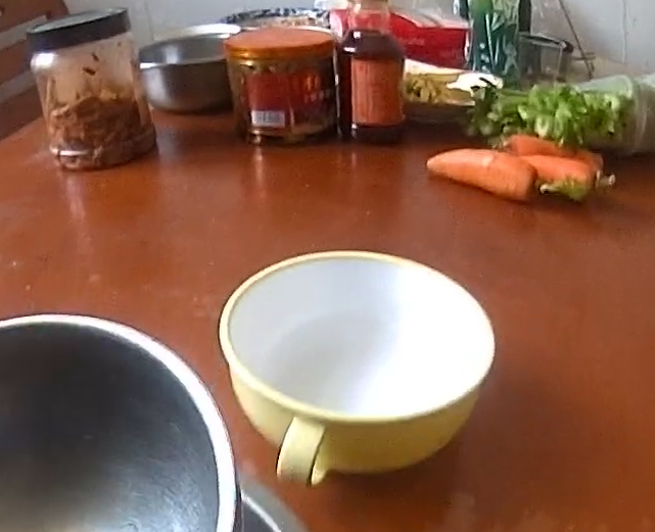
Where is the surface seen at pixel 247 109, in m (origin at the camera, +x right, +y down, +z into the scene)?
(-0.065, -0.143, 0.560)

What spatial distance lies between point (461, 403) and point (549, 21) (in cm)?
86.5

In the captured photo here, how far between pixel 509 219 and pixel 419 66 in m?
0.34

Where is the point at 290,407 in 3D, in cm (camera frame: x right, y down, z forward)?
(-1.3, 4.9, 21.6)

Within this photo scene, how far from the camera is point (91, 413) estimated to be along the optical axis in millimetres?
152

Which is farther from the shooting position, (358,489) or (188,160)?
(188,160)

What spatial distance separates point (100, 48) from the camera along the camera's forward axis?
1.611 ft

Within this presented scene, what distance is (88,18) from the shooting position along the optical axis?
1.611 ft

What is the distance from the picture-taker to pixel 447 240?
0.42 m

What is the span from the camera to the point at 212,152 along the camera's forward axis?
1.828 feet

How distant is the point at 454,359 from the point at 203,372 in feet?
0.40

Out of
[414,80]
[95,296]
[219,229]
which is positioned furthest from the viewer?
[414,80]

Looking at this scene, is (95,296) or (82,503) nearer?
(82,503)

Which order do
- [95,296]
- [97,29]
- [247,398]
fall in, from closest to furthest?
[247,398] < [95,296] < [97,29]

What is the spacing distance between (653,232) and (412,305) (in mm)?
290

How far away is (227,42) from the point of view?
0.55 m

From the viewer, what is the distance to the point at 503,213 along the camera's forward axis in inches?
18.32

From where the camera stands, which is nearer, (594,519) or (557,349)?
(594,519)

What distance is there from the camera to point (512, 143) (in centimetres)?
51.8

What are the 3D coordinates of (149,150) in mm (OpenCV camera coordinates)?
(-157, -111, 564)

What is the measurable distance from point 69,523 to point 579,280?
1.138ft

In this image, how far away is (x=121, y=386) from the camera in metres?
0.15

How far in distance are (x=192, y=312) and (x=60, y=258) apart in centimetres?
12.3
